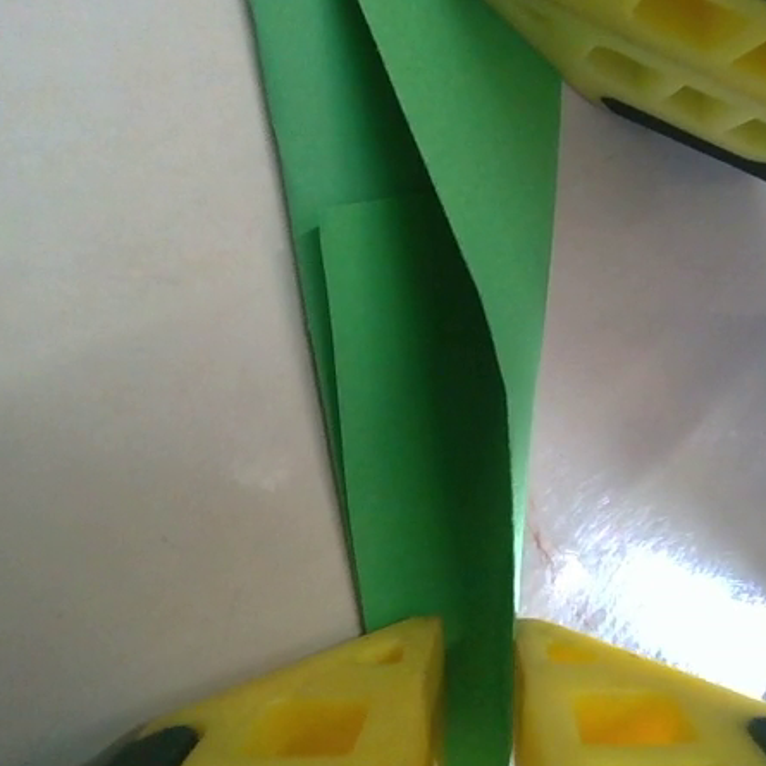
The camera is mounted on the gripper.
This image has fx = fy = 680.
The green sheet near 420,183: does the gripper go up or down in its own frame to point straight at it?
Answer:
up
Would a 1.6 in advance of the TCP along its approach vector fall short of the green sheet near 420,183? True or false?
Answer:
false
